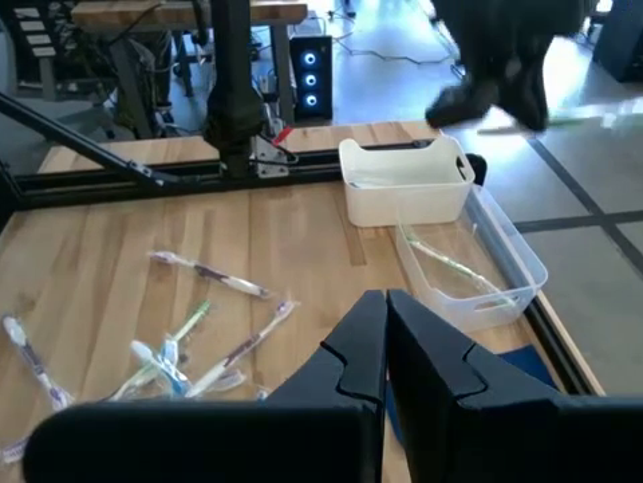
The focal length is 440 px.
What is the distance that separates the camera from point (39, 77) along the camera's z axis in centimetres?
173.0

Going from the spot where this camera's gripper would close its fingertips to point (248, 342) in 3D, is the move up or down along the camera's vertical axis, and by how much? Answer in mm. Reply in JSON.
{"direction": "down", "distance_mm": 104}

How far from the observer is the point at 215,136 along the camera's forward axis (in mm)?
686

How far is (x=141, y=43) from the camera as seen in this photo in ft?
5.423

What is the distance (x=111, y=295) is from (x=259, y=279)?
0.192 meters

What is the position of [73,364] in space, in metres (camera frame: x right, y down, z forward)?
(-0.285, 0.141, 0.520)

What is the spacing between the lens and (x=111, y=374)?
0.509m

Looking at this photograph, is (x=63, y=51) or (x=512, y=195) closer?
(x=63, y=51)

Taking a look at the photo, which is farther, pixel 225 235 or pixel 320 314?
pixel 225 235

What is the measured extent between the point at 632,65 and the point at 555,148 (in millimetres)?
1154

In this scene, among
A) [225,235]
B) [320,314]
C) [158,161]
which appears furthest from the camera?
[158,161]

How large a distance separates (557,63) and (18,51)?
10.841 feet

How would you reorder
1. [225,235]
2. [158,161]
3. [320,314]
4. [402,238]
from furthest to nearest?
[158,161], [225,235], [402,238], [320,314]

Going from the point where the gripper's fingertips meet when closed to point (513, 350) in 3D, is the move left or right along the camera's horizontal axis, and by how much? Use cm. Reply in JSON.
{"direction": "right", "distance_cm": 21.4}

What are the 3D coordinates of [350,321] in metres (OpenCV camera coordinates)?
(0.006, 0.016, 0.086)

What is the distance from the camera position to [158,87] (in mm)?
1856

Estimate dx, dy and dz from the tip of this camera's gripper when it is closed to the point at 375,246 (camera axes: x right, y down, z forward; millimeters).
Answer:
(63, -11, 538)

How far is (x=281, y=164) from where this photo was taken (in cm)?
75.9

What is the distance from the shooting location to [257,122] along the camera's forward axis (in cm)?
67.5

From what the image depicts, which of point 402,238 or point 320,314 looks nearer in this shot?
point 320,314

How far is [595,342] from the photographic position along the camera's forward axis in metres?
1.441

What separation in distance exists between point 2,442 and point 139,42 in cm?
155.1

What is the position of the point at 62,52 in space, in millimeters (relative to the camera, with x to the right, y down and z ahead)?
(-931, -679, 1619)

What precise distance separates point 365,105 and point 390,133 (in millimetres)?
2008

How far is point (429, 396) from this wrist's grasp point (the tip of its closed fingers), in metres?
0.037

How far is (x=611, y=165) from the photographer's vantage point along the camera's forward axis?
2.199 metres

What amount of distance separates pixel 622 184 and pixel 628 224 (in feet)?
1.070
